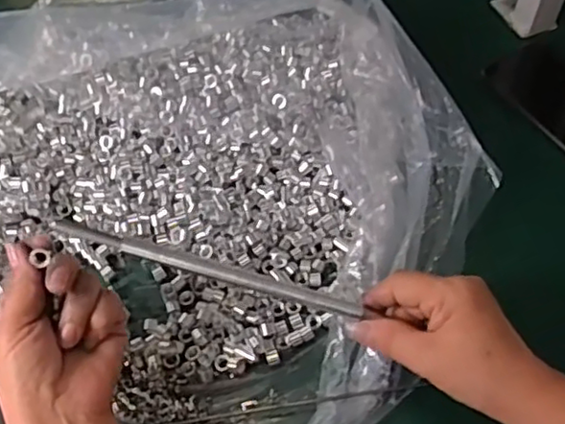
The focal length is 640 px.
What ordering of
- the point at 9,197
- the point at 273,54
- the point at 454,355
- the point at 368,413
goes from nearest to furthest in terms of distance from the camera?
the point at 454,355 < the point at 368,413 < the point at 9,197 < the point at 273,54

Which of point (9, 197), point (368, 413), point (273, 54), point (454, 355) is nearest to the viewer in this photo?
point (454, 355)

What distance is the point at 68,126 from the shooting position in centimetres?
57.3

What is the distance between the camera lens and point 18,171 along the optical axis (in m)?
0.548

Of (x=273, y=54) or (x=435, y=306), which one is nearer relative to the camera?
(x=435, y=306)

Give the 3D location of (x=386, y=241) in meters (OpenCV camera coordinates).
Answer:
(0.079, 0.022, 0.487)

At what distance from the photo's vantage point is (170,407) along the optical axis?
0.446 m

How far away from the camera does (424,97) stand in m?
0.534

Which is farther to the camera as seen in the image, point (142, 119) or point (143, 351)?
point (142, 119)

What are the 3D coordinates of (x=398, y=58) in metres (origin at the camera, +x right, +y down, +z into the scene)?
(0.097, -0.128, 0.535)

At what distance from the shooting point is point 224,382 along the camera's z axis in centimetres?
45.7

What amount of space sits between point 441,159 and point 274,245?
6.12 inches

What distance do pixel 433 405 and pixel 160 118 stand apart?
32.7 centimetres

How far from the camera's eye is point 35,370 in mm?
369

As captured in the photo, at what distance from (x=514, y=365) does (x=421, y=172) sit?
0.566ft

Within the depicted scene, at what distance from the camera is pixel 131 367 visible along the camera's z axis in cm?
46.1

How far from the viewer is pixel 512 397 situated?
38.1cm

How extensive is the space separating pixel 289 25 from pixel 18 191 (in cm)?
29.0

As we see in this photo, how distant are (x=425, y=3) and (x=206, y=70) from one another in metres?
0.365

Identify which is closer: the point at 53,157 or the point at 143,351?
the point at 143,351

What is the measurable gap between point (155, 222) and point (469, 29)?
0.430 meters

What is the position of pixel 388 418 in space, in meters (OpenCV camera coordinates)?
(0.074, 0.144, 0.441)

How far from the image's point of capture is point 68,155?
0.564 meters
